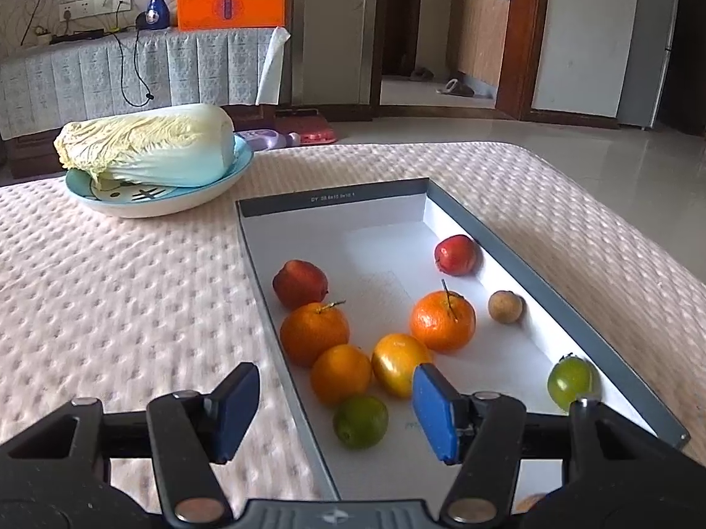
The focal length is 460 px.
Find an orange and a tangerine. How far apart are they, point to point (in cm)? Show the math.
Orange: pixel (315, 328), depth ≈ 25.2 cm
Tangerine: pixel (442, 320), depth ≈ 26.4 cm
Offset in the image plane ≈ 7.4 cm
Depth offset = 26.4 - 25.2 = 1.2 cm
Straight-line distance = √(offset in the image plane² + depth offset²) = √(7.4² + 1.2²) = 7.5 cm
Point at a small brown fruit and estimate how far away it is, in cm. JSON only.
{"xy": [504, 303], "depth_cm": 29.5}
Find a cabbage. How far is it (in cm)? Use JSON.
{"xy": [185, 145], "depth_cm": 40.9}
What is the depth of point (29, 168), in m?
1.563
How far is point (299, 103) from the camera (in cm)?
211.6
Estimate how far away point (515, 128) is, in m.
2.437
